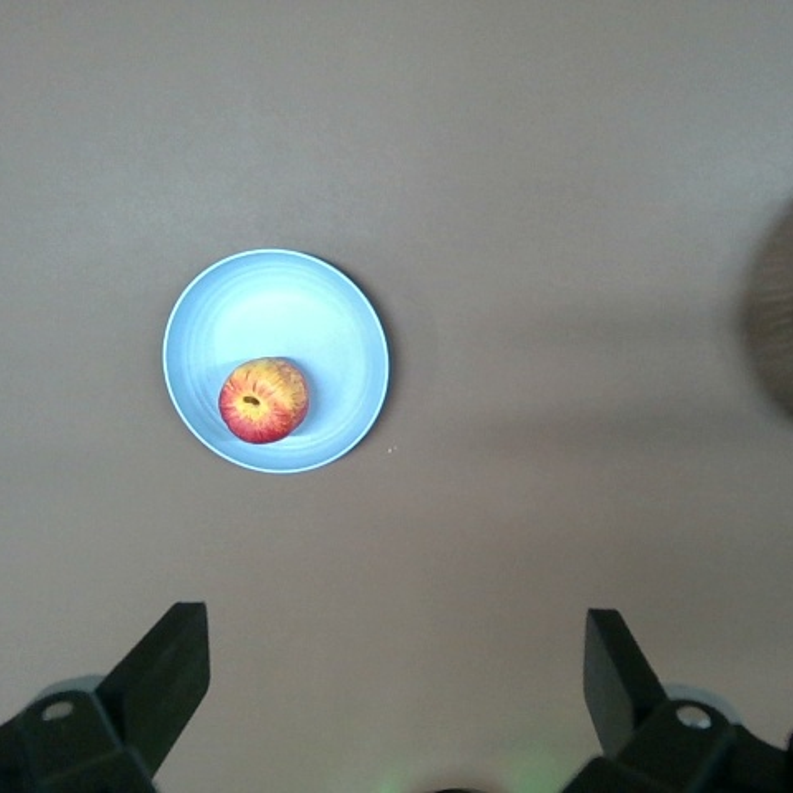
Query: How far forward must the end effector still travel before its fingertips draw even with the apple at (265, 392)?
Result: around 14.6 in
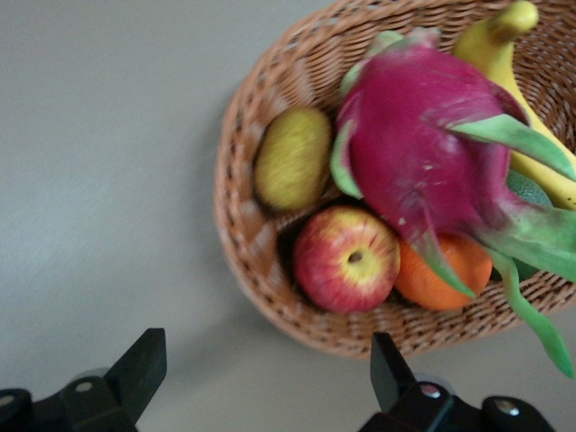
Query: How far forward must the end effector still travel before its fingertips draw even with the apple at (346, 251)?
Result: around 2.4 in
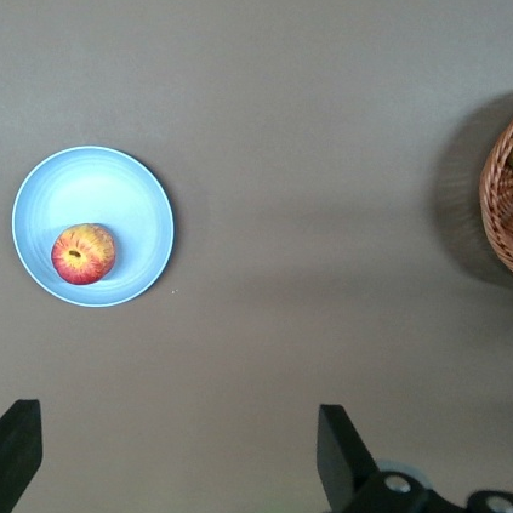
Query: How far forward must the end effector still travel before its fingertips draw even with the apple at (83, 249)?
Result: around 14.9 in
